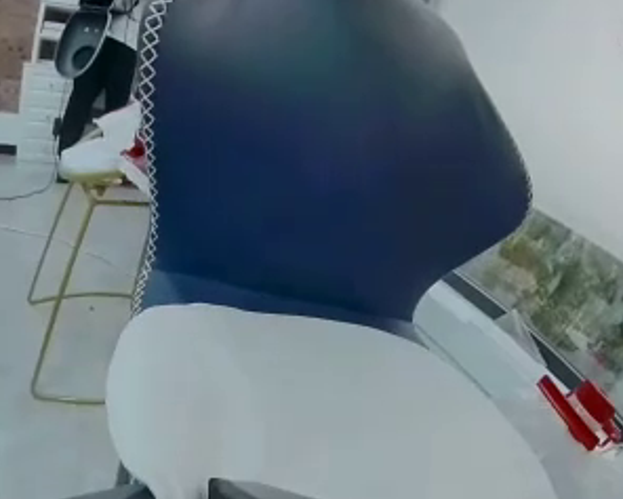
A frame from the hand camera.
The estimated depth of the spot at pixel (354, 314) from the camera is 42 centimeters.
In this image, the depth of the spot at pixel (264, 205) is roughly 29 centimeters.
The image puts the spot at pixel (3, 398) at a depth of 39 centimeters.
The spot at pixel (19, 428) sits 37 centimeters from the camera.
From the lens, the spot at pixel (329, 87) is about 27 centimeters away.
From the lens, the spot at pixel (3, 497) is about 24 centimeters away.
